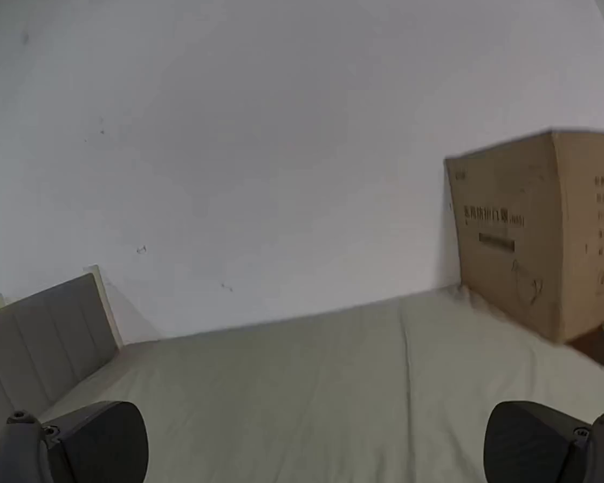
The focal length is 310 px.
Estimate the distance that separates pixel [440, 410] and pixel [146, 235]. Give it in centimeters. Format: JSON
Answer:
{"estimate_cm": 118.4}
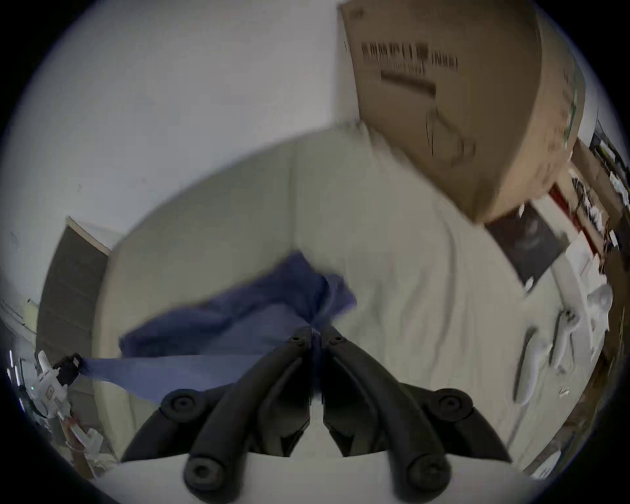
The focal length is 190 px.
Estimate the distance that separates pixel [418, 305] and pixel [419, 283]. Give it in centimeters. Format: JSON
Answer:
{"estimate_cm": 3.5}
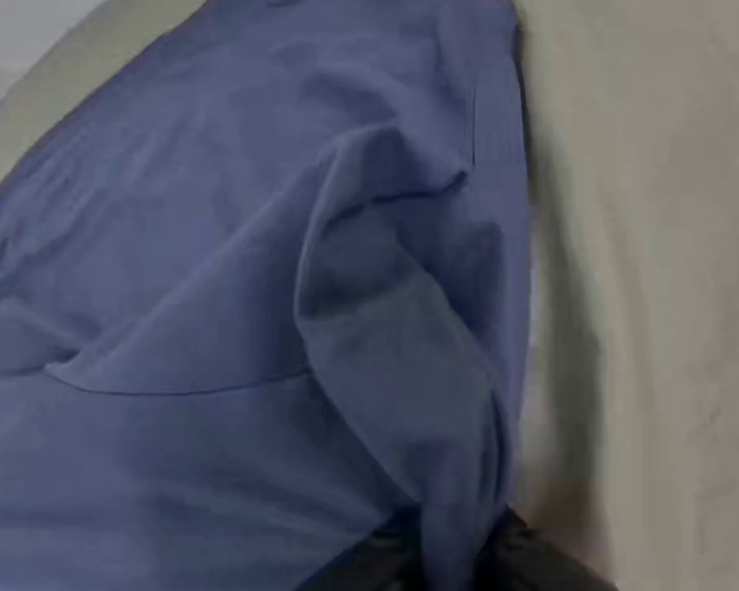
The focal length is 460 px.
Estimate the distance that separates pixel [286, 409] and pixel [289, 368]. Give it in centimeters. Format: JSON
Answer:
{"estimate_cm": 1.5}
